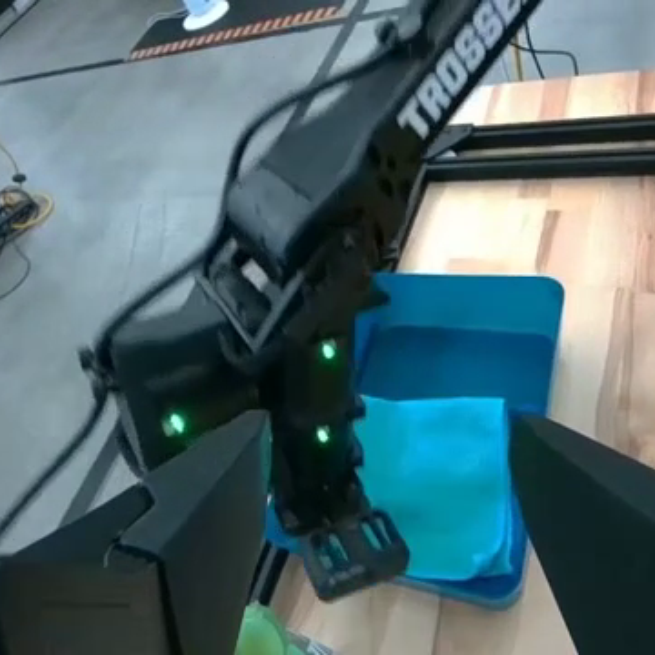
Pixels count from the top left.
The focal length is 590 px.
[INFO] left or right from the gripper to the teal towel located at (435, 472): right
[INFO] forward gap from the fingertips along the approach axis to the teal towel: 300 mm
